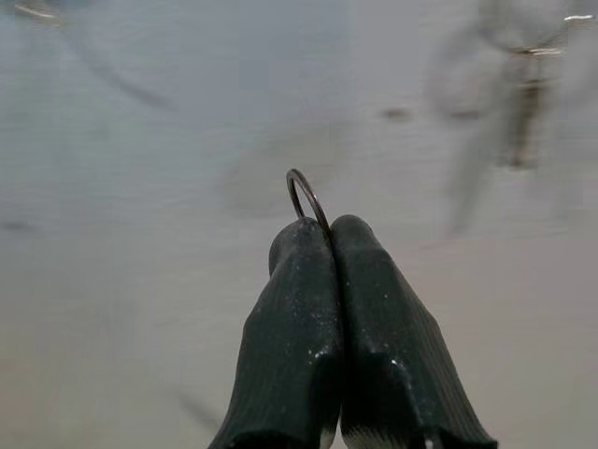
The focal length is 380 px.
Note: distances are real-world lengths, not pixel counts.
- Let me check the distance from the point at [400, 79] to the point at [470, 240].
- around 8.9 cm
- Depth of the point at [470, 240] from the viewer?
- around 19.3 cm
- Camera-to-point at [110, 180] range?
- around 19.5 cm
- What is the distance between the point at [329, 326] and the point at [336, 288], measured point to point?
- around 1.0 cm
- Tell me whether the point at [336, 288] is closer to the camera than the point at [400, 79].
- yes
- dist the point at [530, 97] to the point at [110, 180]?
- around 20.0 cm
